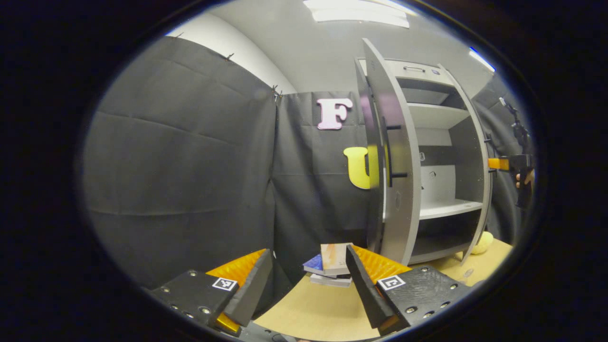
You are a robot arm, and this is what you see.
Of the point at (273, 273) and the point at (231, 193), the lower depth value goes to the point at (231, 193).
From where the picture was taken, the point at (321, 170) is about 104.4 cm away.
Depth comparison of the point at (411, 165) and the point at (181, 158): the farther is the point at (181, 158).
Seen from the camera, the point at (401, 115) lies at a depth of 22.7 cm.
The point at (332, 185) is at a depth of 101.3 cm.
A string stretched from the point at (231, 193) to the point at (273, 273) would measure 86.1 cm.
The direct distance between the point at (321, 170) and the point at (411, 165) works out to 83.1 cm.
